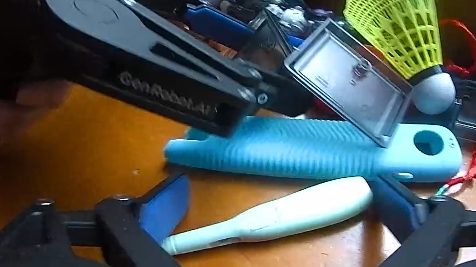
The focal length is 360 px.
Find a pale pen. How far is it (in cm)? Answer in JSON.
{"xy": [277, 218], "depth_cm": 14.2}
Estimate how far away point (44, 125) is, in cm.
19.8
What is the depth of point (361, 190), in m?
0.152
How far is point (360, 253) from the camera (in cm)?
14.2
